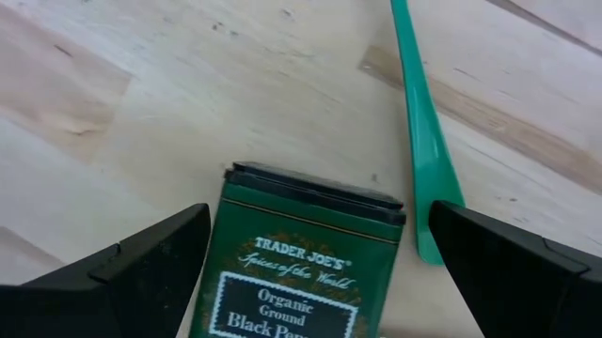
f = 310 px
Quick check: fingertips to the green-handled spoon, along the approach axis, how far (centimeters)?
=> About 1.0 cm.
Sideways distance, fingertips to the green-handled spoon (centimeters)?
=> Right by 3.6 cm.
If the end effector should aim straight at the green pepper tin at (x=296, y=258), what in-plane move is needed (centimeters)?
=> Left by 1.1 cm / down by 0.2 cm.
